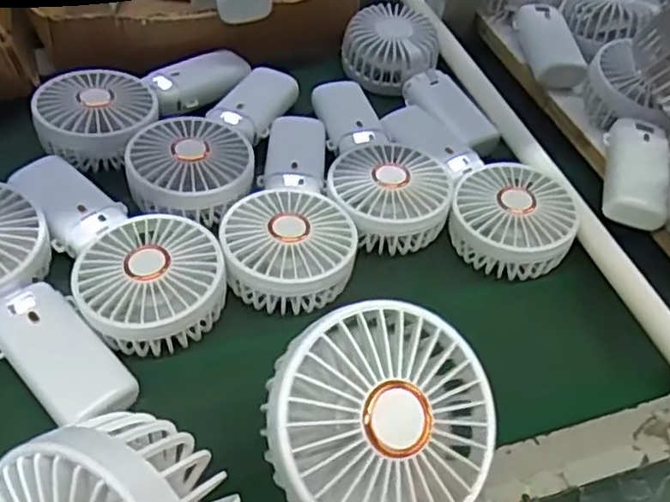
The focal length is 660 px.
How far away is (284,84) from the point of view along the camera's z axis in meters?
0.548

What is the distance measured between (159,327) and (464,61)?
0.373 meters

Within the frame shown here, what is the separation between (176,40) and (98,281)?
251 millimetres

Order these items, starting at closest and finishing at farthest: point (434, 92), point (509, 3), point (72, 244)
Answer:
1. point (72, 244)
2. point (434, 92)
3. point (509, 3)

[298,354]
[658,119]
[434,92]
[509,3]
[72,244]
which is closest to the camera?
[298,354]

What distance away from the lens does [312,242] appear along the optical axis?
41.9 centimetres

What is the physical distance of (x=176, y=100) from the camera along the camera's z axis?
52.2 cm

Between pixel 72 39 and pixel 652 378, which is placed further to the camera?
pixel 72 39

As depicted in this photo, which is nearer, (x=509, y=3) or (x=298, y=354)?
(x=298, y=354)

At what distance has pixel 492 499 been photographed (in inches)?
14.31

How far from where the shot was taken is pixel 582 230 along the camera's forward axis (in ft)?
1.557

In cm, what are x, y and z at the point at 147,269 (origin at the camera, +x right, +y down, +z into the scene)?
(-11.1, 1.1, 39.1)

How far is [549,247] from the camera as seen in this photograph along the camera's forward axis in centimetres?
44.2

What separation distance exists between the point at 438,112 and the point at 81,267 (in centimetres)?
31.3

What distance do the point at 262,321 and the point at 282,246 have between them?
4.9 centimetres

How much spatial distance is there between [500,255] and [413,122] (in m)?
0.162

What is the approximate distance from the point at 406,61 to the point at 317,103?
9.1 cm

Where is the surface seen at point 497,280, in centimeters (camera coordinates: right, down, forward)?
(11.5, 2.1, 47.0)

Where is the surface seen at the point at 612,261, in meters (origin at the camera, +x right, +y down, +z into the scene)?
(0.193, 0.007, 0.461)

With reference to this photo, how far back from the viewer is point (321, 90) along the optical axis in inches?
21.76

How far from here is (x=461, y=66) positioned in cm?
59.2

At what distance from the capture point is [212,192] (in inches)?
17.41
